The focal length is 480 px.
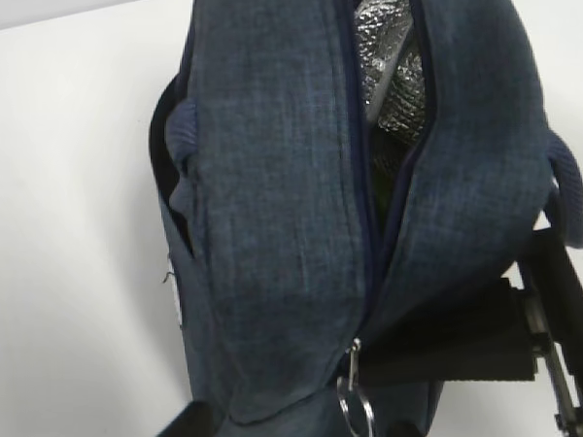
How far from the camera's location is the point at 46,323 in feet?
0.933

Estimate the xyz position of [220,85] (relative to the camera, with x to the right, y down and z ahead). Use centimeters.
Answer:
(-1.9, -3.5, 12.4)

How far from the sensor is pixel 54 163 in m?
0.342

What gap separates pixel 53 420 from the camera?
0.851 ft

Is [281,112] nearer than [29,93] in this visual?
Yes

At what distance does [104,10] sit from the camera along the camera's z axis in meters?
0.433

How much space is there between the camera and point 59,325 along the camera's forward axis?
0.285m

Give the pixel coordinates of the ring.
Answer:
[356,415]

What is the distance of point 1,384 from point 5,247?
8.6 centimetres

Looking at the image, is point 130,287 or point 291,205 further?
point 130,287

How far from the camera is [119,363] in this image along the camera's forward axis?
278 millimetres

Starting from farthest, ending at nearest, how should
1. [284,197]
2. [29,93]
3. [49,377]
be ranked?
[29,93]
[49,377]
[284,197]

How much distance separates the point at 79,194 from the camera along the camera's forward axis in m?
0.332

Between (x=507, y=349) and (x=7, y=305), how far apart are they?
27.5 centimetres

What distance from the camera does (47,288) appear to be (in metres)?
0.295

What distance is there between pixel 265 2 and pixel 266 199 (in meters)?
0.056

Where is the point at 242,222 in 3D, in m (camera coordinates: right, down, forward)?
(-0.012, 0.001, 0.119)

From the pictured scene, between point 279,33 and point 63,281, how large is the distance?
9.36 inches
